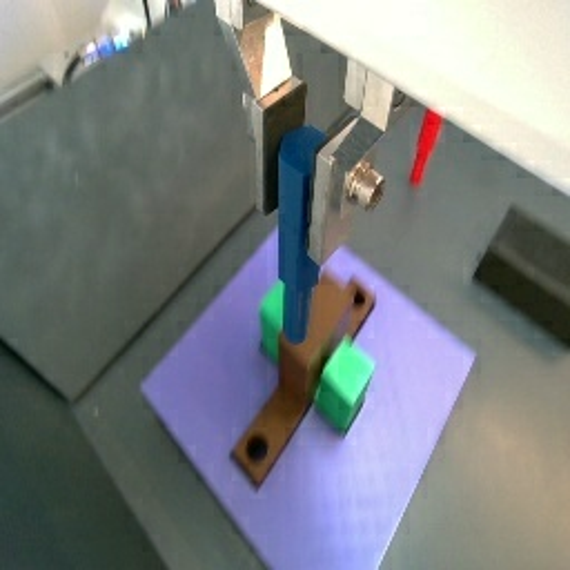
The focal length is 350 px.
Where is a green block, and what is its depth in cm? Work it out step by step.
Pixel: (341, 392)
Edge pixels: (327, 419), (362, 350)
Span in the image = √((362 − 327)² + (419 − 350)²) = 77 px
Physical span ≈ 6.1 cm
Depth = focal length × physical span ÷ span in the image = 350 × 6.1 ÷ 77 = 27.7 cm
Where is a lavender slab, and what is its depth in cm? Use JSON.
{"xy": [330, 502], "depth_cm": 28.2}
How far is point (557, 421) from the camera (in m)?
0.36
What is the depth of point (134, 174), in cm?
40.2
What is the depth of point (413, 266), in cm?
45.2
